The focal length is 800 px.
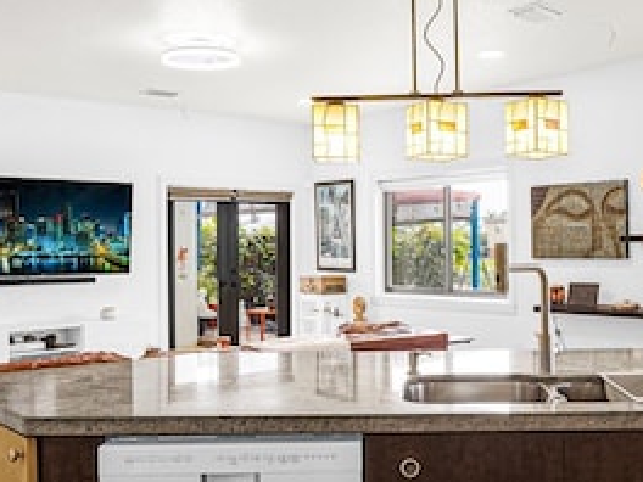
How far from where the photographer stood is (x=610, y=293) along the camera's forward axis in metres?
5.87

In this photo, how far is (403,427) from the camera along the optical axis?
184 centimetres

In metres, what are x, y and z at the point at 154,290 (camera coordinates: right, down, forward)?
(-1.53, 0.47, 7.96)

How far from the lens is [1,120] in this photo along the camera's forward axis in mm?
7216

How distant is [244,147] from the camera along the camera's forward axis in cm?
855

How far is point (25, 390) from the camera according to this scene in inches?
93.3

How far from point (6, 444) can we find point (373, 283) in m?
6.26

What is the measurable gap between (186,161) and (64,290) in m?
1.67

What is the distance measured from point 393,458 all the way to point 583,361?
99 centimetres

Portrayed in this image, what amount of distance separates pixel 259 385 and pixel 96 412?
0.46 meters

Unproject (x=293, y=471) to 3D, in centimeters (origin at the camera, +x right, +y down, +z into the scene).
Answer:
(-6, 53, 188)

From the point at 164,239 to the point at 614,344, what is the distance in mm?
4370

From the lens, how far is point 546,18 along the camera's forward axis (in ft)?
15.0

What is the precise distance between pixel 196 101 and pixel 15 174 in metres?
1.62

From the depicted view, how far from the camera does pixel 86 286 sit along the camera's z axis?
25.1 ft

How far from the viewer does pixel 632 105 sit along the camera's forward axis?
5.65m

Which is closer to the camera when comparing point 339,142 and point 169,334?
point 339,142

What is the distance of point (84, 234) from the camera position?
7.48 metres

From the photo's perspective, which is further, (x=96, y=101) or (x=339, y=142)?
(x=96, y=101)

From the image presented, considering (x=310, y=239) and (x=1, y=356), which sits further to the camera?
(x=310, y=239)

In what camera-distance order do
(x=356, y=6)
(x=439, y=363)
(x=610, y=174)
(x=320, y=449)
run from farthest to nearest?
(x=610, y=174) → (x=356, y=6) → (x=439, y=363) → (x=320, y=449)

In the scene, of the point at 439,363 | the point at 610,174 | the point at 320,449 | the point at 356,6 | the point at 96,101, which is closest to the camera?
the point at 320,449

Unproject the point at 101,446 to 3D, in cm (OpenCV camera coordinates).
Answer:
(-50, 48, 197)
